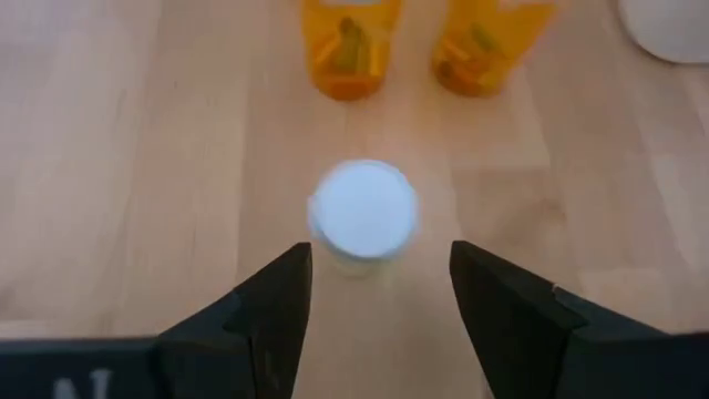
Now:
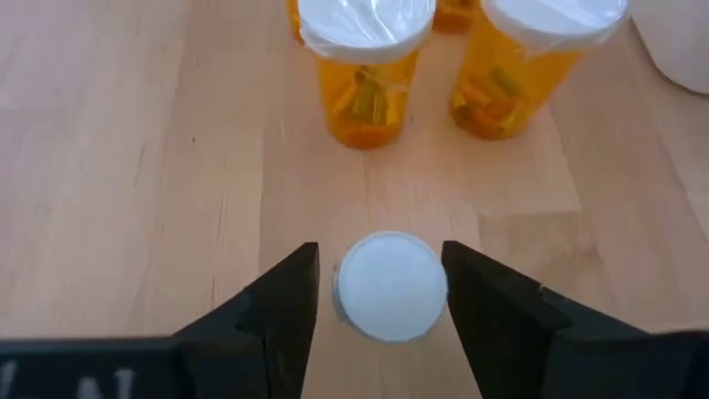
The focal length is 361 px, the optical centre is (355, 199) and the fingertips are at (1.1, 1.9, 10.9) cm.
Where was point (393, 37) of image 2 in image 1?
out of view
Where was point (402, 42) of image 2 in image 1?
out of view
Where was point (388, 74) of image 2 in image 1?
[371, 25]
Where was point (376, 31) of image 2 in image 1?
out of view
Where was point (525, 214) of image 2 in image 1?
[497, 169]
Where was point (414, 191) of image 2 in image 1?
[395, 145]
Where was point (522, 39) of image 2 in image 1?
out of view
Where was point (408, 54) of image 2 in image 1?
[391, 1]
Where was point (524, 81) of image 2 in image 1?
[501, 39]
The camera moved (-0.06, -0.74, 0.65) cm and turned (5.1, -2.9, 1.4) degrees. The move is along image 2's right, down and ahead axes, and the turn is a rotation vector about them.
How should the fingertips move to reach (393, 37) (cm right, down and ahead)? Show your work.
Match in image 1: out of view, so can't triangulate
Estimated depth: about 10.7 cm
Right of the camera = (x - centre x) * depth / focal length = (393 - 355) * 10.7 / 361 = 1.1 cm
Down from the camera = (y - centre y) * depth / focal length = (37 - 199) * 10.7 / 361 = -4.8 cm
From the fingertips = (right, down, depth) - fingertips = (1.1, -4.8, 10.7) - (1.1, 1.9, 10.9) = (0.0, -6.7, -0.2) cm
Is that point where the fingertips would close? no
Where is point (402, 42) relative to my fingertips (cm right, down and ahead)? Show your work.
Match in image 1: out of view, so can't triangulate
Estimated depth: about 10.7 cm
Right of the camera = (x - centre x) * depth / focal length = (402 - 355) * 10.7 / 361 = 1.4 cm
Down from the camera = (y - centre y) * depth / focal length = (42 - 199) * 10.7 / 361 = -4.7 cm
From the fingertips = (right, down, depth) - fingertips = (1.4, -4.7, 10.7) - (1.1, 1.9, 10.9) = (0.3, -6.6, -0.2) cm
Is that point where the fingertips would close? no
